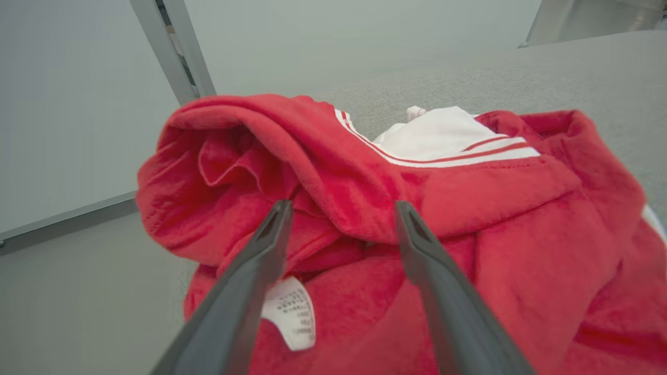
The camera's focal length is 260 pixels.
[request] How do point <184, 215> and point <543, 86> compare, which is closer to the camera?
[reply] Point <184, 215> is nearer.
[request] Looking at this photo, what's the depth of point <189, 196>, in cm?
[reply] The camera is 12.5 centimetres from point <189, 196>.
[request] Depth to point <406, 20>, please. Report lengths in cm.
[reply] It's 61.0 centimetres away.
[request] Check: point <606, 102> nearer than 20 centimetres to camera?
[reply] no
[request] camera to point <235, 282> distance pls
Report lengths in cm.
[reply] 6.9 centimetres.
